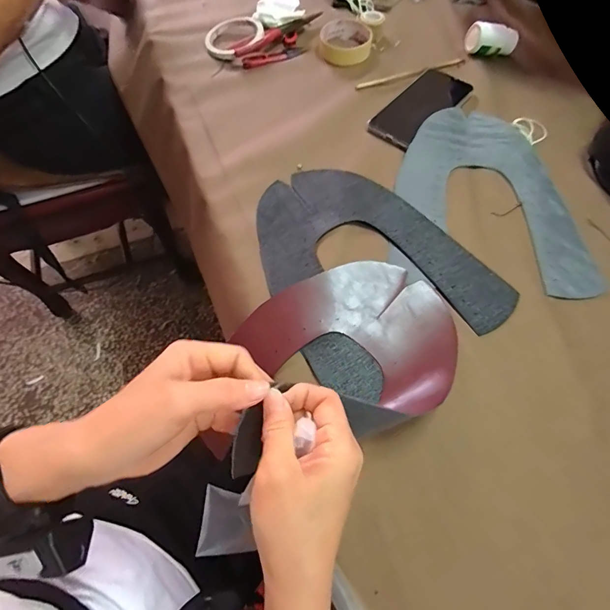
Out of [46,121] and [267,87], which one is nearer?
[267,87]

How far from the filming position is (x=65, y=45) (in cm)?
68.4

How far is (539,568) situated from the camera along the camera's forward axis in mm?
310

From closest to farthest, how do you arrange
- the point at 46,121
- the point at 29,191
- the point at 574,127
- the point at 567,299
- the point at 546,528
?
the point at 546,528 → the point at 567,299 → the point at 574,127 → the point at 46,121 → the point at 29,191

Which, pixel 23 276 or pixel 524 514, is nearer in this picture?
pixel 524 514

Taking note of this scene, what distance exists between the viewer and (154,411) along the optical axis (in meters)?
0.21

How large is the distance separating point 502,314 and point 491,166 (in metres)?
0.21

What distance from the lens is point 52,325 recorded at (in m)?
1.09

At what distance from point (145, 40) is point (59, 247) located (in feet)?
2.69

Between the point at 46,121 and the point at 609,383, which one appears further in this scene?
the point at 46,121

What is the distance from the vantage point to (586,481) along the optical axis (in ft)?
1.06

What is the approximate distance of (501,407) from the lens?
376 mm

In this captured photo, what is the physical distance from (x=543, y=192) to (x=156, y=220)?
794 mm

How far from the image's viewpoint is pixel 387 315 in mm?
379

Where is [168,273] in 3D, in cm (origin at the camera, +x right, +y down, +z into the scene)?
(-42.3, -9.9, 117.7)

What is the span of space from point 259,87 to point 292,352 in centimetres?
40.8

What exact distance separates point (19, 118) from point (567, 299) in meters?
0.88

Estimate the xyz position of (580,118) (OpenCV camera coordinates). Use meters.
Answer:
(0.385, -0.260, 0.528)

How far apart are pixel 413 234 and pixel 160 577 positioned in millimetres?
418

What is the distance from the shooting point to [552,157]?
494 mm

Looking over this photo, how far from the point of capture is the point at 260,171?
0.47 metres

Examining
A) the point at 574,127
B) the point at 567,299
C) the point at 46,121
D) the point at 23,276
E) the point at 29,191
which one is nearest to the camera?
the point at 567,299

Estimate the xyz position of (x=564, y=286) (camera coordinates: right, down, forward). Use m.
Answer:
(0.272, -0.019, 0.397)
